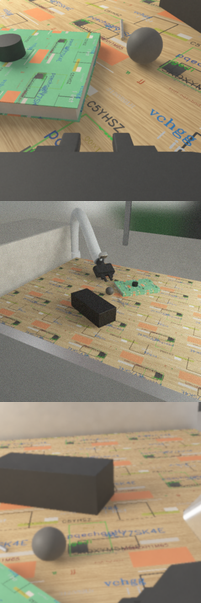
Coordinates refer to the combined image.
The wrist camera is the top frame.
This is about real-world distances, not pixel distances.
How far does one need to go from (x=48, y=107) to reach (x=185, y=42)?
22.6cm

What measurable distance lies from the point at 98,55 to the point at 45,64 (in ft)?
0.260

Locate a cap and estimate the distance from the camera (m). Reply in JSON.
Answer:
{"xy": [8, 47], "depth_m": 0.187}

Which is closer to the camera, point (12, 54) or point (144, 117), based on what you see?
point (144, 117)

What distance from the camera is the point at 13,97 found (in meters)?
0.157

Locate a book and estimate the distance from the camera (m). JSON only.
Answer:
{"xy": [33, 75], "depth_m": 0.181}

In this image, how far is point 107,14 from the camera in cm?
35.3

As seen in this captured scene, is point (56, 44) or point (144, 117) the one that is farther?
point (56, 44)

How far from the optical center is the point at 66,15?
0.353m

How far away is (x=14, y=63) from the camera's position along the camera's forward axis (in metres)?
0.196

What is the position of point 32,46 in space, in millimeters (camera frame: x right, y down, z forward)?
(-85, -67, 223)

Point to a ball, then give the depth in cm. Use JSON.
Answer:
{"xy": [144, 45], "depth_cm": 19.6}

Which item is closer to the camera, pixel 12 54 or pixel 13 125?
pixel 13 125

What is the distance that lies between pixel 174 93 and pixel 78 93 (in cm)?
10.0

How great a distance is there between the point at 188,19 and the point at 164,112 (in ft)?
0.742

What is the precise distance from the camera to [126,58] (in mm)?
236

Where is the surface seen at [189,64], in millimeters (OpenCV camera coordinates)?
(112, -45, 225)

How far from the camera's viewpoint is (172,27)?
0.306 m

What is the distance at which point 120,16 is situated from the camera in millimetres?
346

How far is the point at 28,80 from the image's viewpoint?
0.174 meters
